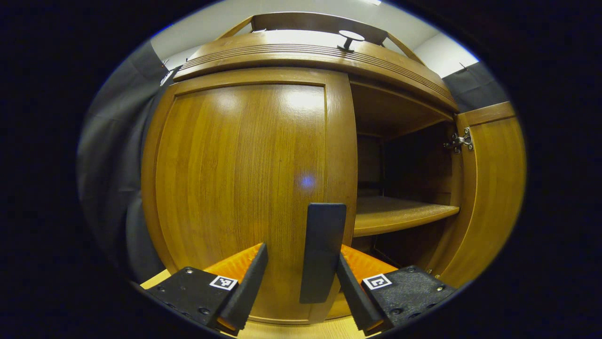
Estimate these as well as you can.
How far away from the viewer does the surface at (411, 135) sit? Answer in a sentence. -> The surface at (411, 135) sits about 0.341 m away.
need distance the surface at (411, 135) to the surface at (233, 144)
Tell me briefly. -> Just about 0.452 m.
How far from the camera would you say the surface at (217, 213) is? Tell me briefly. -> 0.126 m or so.
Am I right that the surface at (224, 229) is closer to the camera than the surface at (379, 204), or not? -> Yep
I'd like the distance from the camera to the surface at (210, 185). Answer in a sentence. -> The surface at (210, 185) sits about 0.127 m away.
